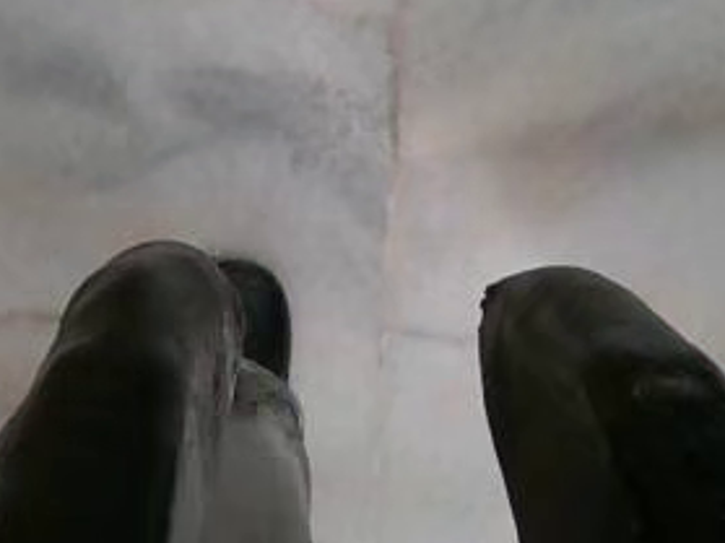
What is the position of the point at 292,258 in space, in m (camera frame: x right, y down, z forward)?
(-0.046, -0.009, 0.660)

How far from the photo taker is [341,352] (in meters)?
0.666

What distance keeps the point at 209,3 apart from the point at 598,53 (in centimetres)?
24.8

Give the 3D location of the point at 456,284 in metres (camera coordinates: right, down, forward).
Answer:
(0.057, 0.007, 0.671)

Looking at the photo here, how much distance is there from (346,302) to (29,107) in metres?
0.232

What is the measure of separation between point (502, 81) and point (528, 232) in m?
0.097

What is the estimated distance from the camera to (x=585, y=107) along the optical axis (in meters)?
0.674

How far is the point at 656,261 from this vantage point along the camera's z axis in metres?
0.685

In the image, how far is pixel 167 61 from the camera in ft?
2.124

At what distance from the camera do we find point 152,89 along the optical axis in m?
0.647

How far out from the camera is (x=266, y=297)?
0.651 meters

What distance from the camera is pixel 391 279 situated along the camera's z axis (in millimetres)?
667

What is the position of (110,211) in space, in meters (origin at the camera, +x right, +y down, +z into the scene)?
(-0.159, -0.038, 0.648)

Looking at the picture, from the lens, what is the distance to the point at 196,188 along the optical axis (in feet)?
2.140

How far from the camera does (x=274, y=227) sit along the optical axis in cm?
65.8
